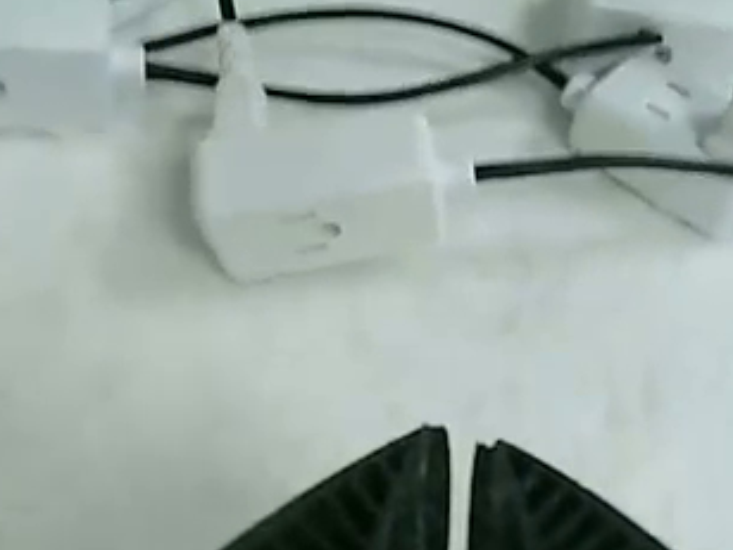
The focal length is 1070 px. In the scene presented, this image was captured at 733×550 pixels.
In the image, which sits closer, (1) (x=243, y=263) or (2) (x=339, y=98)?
(1) (x=243, y=263)

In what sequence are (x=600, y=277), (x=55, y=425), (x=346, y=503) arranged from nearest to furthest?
(x=346, y=503), (x=55, y=425), (x=600, y=277)

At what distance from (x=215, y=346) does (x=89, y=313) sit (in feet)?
0.084

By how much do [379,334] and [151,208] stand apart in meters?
0.058

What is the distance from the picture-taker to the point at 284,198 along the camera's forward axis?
0.217 metres

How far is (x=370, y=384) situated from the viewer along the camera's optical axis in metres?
0.216

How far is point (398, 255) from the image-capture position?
23.9 cm

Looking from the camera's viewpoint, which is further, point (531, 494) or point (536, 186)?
point (536, 186)

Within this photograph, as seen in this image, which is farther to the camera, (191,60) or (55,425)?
(191,60)

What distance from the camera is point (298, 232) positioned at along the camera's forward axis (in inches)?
8.69

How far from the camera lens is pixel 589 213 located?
0.252 m

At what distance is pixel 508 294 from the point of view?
0.234 metres

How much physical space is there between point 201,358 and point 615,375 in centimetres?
8.5

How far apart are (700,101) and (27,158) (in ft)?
0.502

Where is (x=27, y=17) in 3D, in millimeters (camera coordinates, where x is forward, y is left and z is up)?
(238, 69, 53)

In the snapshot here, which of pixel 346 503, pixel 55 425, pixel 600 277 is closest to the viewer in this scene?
pixel 346 503

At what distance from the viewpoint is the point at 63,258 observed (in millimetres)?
231

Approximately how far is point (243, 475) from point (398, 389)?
0.115ft

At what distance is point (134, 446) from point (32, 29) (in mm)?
91

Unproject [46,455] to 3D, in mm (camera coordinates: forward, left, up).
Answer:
(202, 57, -33)

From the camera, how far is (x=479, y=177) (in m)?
0.249

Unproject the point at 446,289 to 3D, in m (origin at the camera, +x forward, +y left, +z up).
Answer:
(0.234, -0.017, -0.003)

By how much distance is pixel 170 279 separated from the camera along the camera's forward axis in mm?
230
